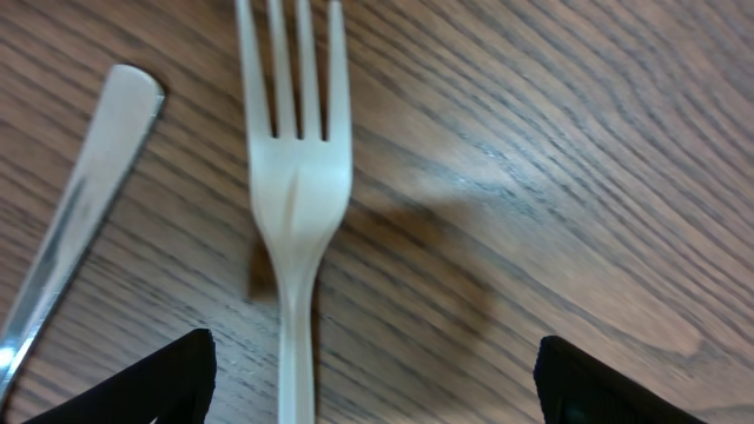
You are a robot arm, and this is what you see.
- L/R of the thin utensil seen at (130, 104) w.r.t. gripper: Left
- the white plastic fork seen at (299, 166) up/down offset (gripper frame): 38 millimetres up
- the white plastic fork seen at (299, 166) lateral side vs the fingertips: Left
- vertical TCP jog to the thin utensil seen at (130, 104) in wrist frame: 54 millimetres up
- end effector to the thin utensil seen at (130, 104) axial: 29 millimetres
